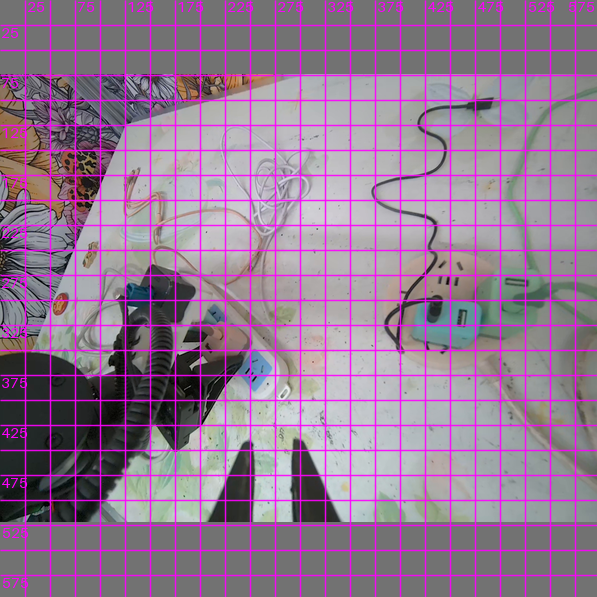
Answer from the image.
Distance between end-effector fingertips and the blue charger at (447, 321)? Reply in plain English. That's about 6.4 inches.
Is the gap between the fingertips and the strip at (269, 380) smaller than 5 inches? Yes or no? No.
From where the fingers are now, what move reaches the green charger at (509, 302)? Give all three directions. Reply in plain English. Head 6.4 inches right, 0.7 inches up and 3.5 inches forward.
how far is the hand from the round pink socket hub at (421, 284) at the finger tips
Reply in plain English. Distance is 8.5 inches.
